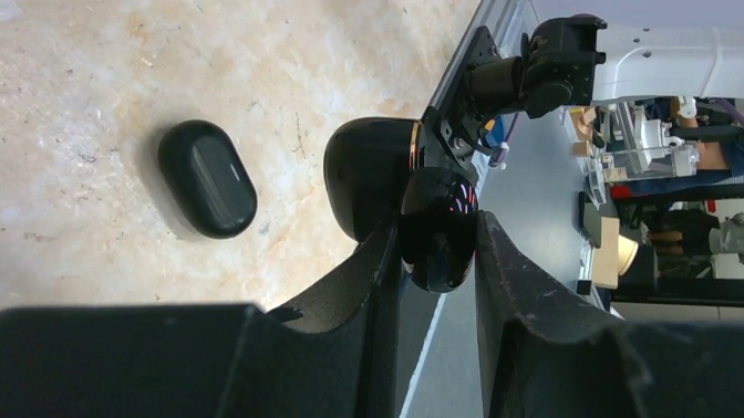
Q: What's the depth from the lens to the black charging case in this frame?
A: 0.244 m
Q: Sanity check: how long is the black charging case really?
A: 0.065 m
